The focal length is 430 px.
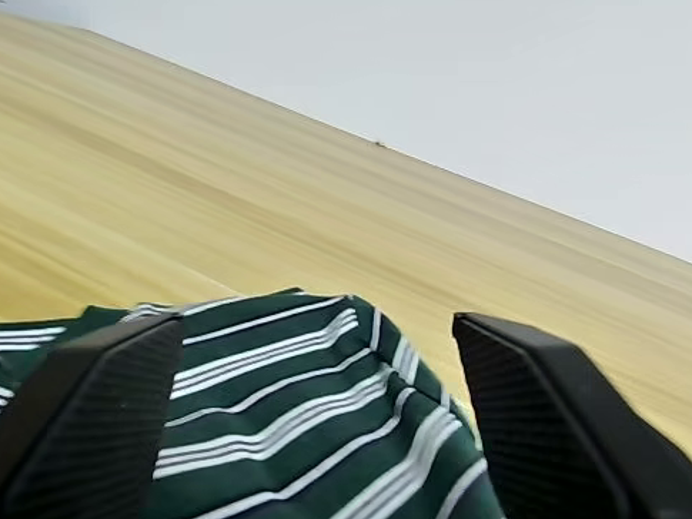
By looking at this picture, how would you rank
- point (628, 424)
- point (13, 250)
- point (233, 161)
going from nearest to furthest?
point (628, 424), point (13, 250), point (233, 161)

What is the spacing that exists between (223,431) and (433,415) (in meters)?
0.079

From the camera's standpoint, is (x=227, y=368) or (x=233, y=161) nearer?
(x=227, y=368)

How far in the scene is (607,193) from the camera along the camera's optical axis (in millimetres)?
619

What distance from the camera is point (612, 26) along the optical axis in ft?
1.811

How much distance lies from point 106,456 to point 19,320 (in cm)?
12.7

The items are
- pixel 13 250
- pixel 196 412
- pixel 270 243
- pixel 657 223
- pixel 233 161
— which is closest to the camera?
pixel 196 412

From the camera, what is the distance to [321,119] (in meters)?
0.699

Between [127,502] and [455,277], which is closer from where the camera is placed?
[127,502]

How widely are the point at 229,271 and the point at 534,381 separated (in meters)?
0.192

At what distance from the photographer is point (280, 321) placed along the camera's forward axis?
193mm

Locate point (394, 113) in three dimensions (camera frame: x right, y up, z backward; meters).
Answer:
(0.071, 0.218, -0.666)

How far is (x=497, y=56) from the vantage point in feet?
1.972

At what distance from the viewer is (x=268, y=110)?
642 mm

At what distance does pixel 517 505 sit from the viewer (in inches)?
2.83

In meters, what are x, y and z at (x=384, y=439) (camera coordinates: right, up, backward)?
(0.014, -0.067, -0.158)

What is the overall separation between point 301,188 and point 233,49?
0.439 metres

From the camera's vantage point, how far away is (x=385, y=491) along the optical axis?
14.0 centimetres

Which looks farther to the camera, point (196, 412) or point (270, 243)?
point (270, 243)

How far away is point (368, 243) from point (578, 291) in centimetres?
19.0

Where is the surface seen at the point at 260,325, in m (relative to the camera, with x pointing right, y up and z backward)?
(-0.038, -0.029, -0.186)

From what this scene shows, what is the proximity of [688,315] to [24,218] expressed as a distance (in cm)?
52.1

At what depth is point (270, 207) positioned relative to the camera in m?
0.335
